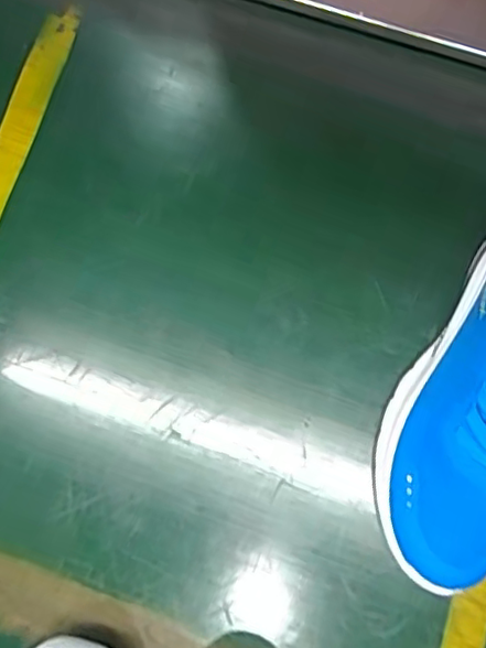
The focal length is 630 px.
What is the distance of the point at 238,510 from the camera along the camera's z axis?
0.38m

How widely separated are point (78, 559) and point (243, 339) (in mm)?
154

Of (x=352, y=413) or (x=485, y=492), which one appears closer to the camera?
(x=485, y=492)

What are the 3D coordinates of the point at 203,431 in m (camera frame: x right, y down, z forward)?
(-0.022, 0.062, 0.388)

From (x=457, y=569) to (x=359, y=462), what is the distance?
2.99 inches

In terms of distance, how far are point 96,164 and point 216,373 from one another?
0.511 feet

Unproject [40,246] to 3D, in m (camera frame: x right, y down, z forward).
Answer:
(-0.128, -0.051, 0.411)

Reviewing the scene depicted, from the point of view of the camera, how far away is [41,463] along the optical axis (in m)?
0.40

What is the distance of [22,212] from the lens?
0.42m

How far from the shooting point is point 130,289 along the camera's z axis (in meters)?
0.40

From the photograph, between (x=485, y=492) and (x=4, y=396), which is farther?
(x=4, y=396)

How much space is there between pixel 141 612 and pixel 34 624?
0.06 m

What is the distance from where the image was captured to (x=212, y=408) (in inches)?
15.23

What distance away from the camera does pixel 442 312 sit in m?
0.38

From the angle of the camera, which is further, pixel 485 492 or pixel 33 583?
pixel 33 583

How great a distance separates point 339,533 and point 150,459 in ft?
0.39

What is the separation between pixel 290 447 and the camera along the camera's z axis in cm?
38.0

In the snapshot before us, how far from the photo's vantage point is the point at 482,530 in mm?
321

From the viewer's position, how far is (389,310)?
382 millimetres

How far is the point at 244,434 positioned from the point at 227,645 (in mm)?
111

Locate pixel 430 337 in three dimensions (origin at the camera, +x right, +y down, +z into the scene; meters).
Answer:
(0.114, 0.008, 0.377)
